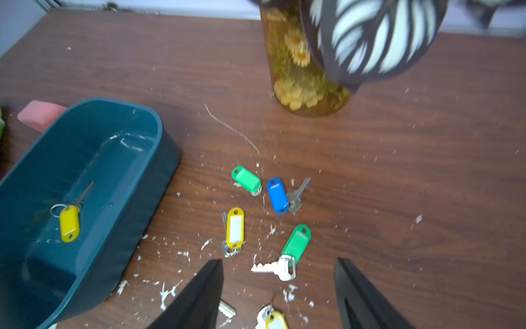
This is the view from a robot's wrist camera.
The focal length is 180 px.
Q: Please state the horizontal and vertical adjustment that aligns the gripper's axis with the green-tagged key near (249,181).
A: 3.4 centimeters left / 4.9 centimeters down.
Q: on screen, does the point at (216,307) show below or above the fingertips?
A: Below.
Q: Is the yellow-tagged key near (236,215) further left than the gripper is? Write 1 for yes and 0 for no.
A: 1
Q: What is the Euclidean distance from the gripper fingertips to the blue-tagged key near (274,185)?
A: About 16.9 centimeters.
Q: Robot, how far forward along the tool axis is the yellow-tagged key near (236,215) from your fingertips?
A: About 13.3 centimeters.
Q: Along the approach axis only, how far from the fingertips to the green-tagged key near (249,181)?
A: About 16.6 centimeters.
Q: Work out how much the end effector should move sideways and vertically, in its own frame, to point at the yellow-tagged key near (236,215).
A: 5.0 centimeters left / 8.1 centimeters down.
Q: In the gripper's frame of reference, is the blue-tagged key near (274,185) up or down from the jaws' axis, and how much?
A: 5.3 centimeters down.
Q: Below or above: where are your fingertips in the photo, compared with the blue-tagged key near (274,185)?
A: Below.
